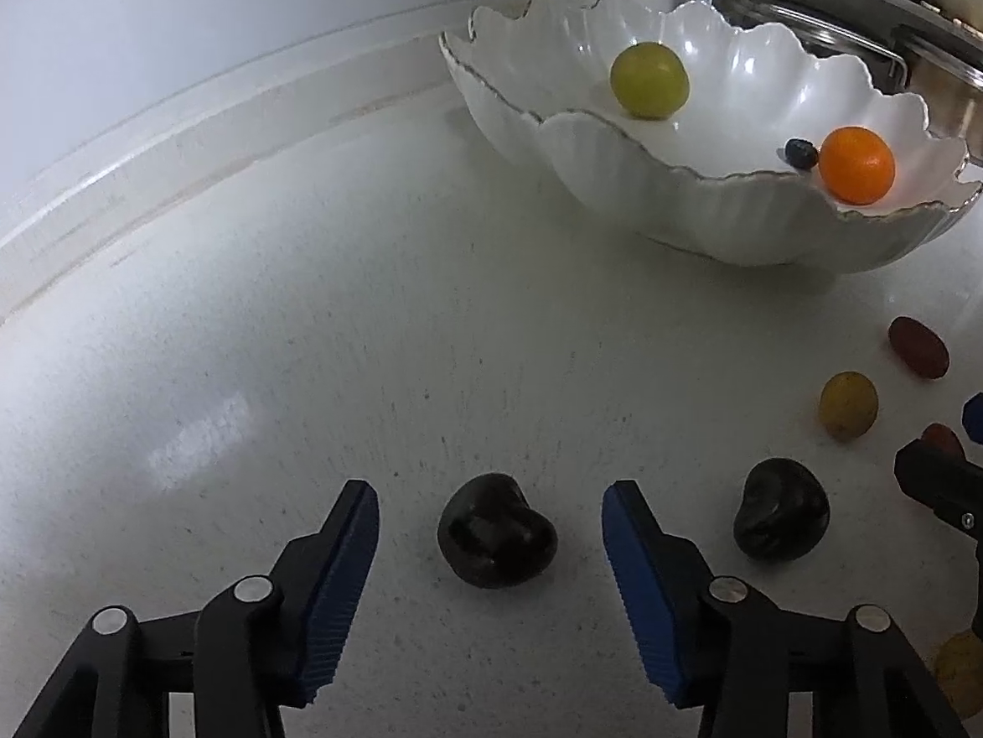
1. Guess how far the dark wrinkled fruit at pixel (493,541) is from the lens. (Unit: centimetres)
11.4cm.
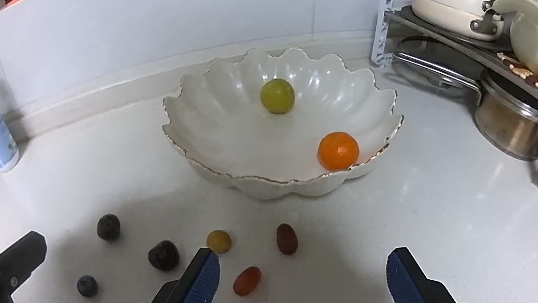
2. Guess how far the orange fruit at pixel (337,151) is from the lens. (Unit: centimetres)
31.3cm.
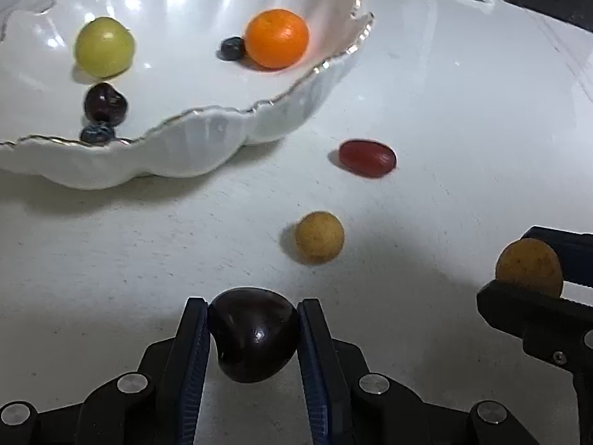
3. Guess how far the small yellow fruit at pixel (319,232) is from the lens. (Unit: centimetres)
16.6cm.
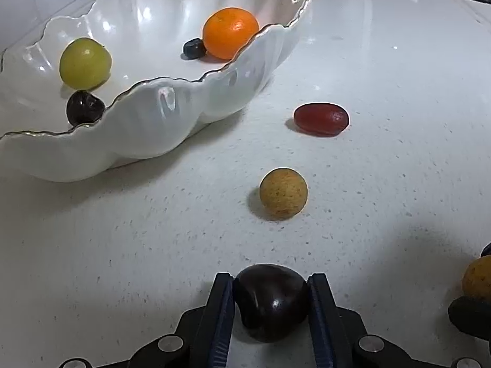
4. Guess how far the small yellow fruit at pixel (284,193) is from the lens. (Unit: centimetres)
14.2cm.
